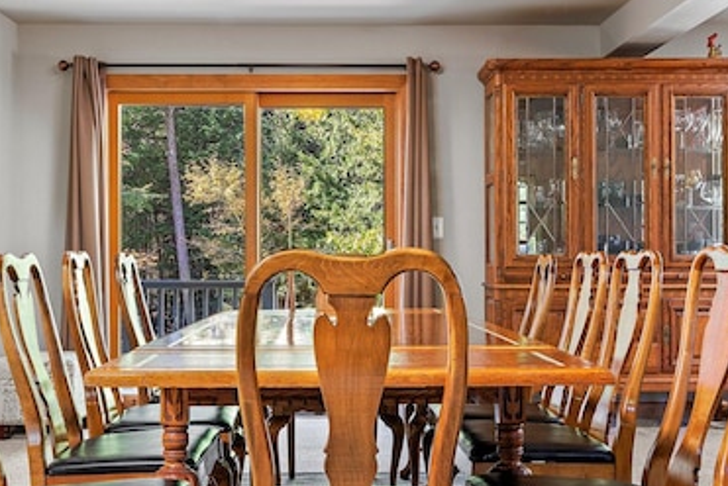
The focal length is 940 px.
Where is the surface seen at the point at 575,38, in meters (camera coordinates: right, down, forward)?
(1.35, -1.30, 6.08)

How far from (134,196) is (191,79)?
86cm

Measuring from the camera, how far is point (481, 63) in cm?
606

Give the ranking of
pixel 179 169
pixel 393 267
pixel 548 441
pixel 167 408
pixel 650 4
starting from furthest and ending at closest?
1. pixel 179 169
2. pixel 650 4
3. pixel 548 441
4. pixel 167 408
5. pixel 393 267

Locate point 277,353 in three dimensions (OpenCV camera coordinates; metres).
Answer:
(-0.21, 0.27, 2.30)

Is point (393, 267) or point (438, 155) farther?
point (438, 155)

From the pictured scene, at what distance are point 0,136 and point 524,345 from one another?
162 inches

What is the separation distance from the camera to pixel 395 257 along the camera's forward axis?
1.56 meters

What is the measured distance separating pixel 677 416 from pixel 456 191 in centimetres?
397

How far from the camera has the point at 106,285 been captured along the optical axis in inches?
240

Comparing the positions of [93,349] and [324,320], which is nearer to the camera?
[324,320]

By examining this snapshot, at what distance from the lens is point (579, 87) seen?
554cm

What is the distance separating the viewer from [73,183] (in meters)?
5.75

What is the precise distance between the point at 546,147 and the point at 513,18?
897mm

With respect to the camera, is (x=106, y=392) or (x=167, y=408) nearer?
(x=167, y=408)

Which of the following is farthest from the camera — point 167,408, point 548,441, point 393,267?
point 548,441

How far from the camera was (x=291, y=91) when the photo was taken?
603 centimetres

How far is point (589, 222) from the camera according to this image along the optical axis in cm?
554

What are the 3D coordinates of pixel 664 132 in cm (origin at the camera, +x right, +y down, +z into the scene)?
(174, -64, 555)

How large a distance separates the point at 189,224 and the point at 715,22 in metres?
3.59

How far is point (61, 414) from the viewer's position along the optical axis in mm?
2598

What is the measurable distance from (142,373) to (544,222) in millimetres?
3901

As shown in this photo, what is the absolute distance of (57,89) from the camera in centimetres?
592
